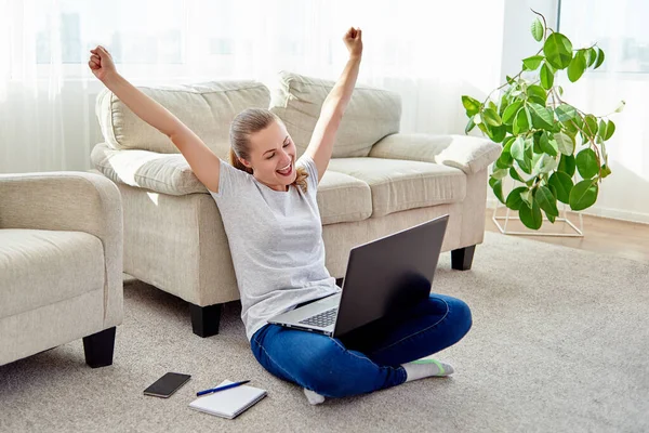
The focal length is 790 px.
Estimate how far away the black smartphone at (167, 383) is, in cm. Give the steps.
Opposite edges: (143, 393), (191, 376)
True size parallel to the image plane: about 13.8 cm
Apparent size = sqrt((191 - 143)^2 + (393 - 376)^2) = 51 px
Distance from the camera = focal length * true size / apparent size = 790 * 13.8 / 51 = 213.8 cm
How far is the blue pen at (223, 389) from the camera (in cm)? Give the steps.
Opposite edges: (196, 395), (250, 381)
True size parallel to the image plane: about 14.9 cm
Apparent size = sqrt((250 - 196)^2 + (395 - 381)^2) = 56 px
Distance from the camera = focal length * true size / apparent size = 790 * 14.9 / 56 = 210.2 cm
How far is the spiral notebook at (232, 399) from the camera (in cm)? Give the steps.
Opposite edges: (193, 408), (265, 390)
True size parallel to the image plane: about 19.3 cm
Apparent size = sqrt((265 - 193)^2 + (408 - 390)^2) = 74 px
Distance from the camera = focal length * true size / apparent size = 790 * 19.3 / 74 = 206.0 cm
